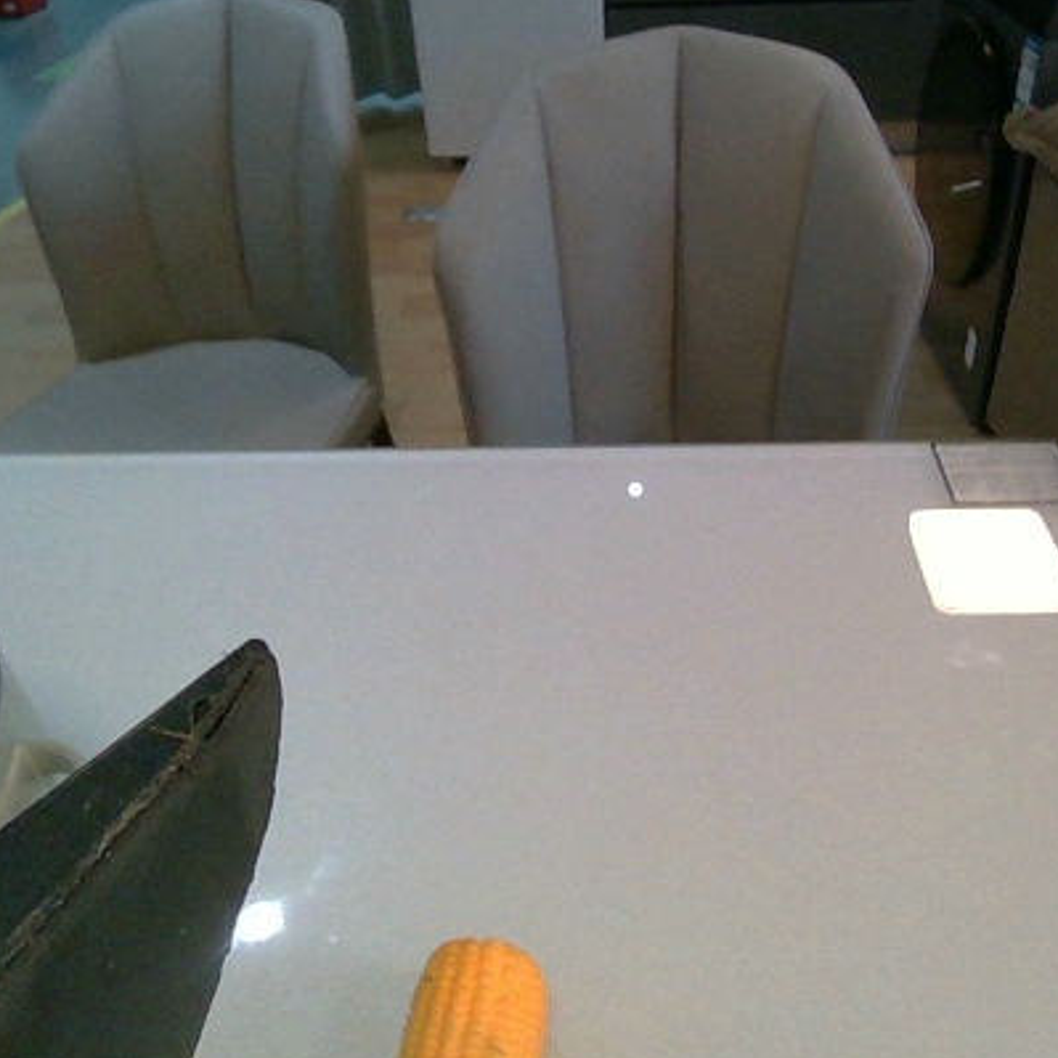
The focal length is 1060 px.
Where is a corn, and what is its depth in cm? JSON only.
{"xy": [473, 1008], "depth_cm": 36.9}
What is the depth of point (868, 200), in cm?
100.4
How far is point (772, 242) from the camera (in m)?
1.050
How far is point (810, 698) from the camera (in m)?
0.584
